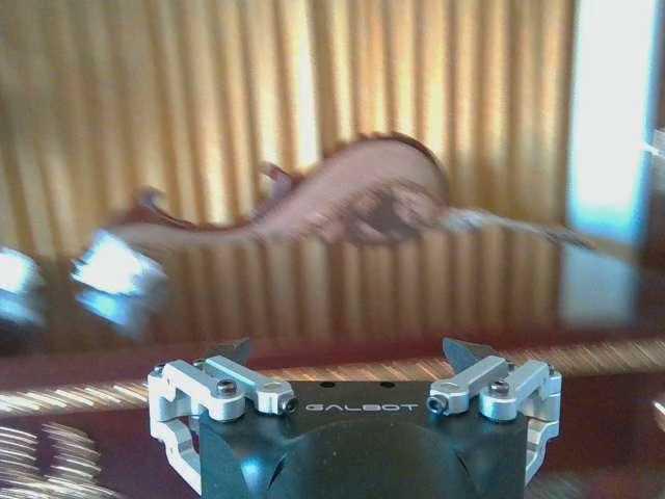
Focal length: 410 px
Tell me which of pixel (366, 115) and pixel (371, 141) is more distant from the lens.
pixel (366, 115)

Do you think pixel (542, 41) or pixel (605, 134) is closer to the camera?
pixel (605, 134)

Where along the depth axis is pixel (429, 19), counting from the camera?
roughly 7.6 feet

